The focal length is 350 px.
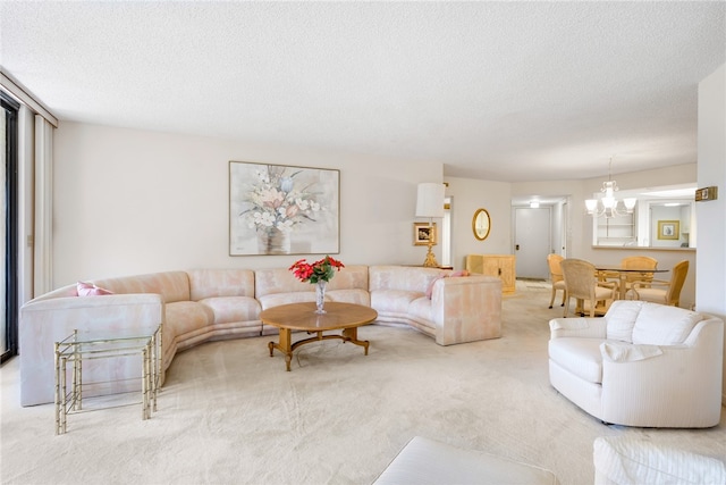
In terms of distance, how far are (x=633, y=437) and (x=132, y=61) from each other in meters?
3.41

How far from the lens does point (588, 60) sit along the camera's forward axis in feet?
8.05

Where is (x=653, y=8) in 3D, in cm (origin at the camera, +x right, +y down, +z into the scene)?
(155, -125, 189)

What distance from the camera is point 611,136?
169 inches

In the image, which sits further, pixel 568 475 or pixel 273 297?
pixel 273 297

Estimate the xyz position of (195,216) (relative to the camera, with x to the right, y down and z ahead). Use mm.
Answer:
(-2113, -330, 4473)

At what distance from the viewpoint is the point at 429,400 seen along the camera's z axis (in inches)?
99.4

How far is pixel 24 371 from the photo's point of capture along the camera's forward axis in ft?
7.84

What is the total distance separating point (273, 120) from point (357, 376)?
2760 mm

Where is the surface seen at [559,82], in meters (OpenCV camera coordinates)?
(1.55, -1.26, 2.80)

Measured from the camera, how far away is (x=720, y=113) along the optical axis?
8.34ft

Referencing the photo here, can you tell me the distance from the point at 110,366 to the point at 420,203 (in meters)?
4.17

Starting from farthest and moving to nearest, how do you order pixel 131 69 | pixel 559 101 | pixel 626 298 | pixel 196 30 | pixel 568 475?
1. pixel 626 298
2. pixel 559 101
3. pixel 131 69
4. pixel 196 30
5. pixel 568 475

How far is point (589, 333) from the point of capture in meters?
2.76

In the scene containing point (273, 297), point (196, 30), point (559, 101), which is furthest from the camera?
point (273, 297)

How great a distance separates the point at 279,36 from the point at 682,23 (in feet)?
7.71

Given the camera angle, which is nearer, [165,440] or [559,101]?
[165,440]

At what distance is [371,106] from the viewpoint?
3377 mm

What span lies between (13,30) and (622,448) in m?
3.58

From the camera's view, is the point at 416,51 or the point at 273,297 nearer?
the point at 416,51

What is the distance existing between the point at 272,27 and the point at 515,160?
15.2 feet

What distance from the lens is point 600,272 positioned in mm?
5195

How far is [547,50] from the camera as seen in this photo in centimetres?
231
